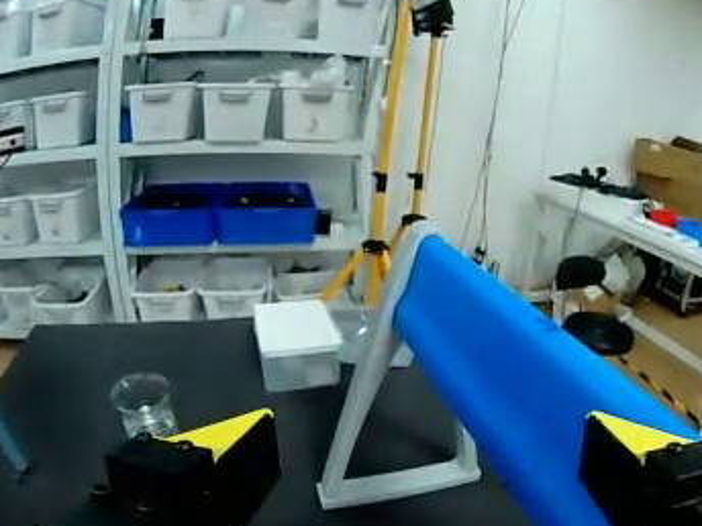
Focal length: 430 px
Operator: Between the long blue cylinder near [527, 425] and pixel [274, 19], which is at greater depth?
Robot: pixel [274, 19]
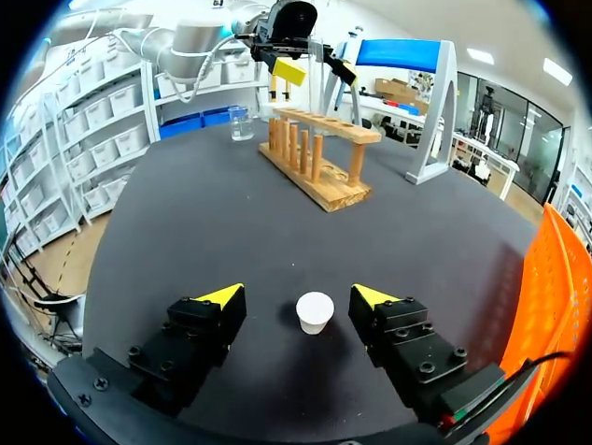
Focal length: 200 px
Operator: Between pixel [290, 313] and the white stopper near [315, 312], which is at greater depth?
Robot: pixel [290, 313]
